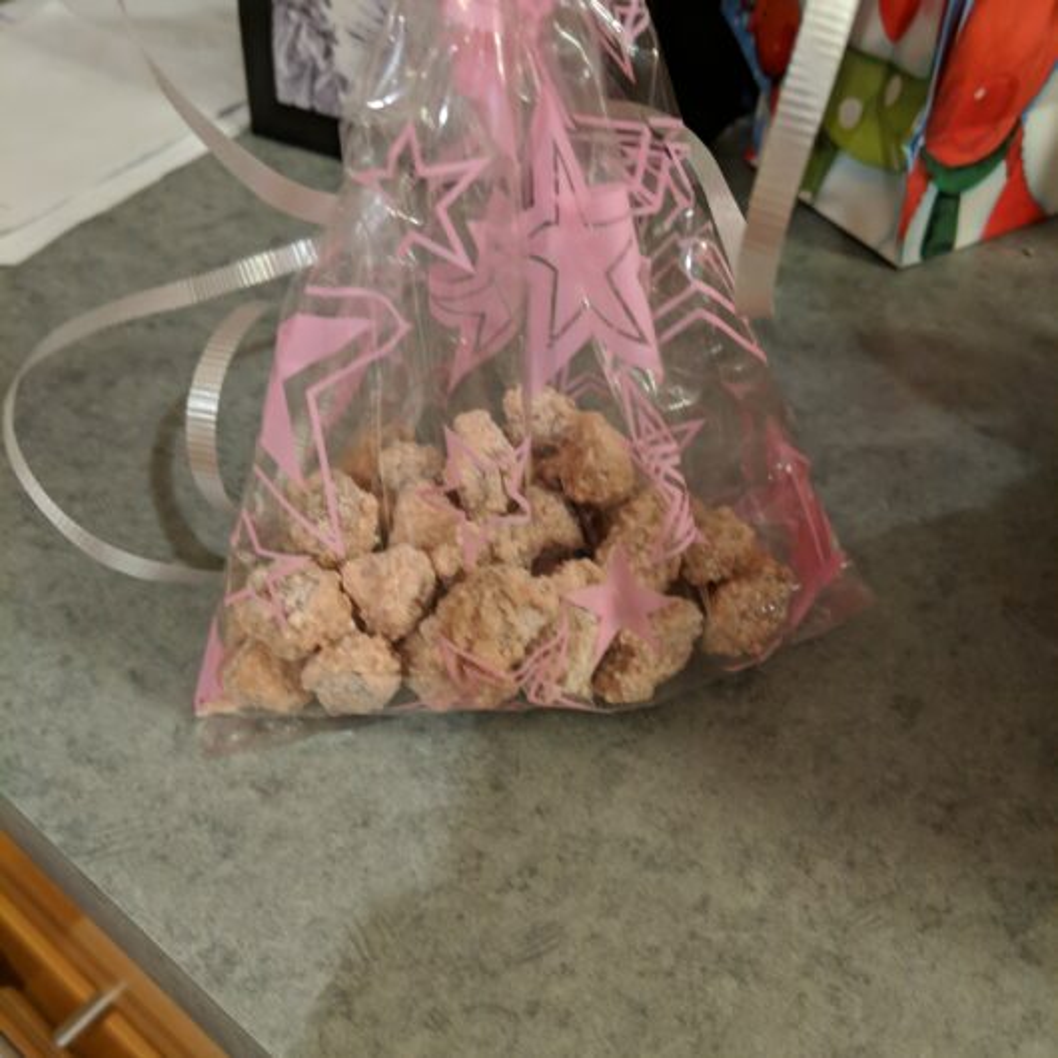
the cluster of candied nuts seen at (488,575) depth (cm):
38.9
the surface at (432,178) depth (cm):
39.4
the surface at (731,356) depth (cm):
42.7
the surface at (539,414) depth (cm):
40.9
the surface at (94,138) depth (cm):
56.0
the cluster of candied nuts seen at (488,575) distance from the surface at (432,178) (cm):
8.6
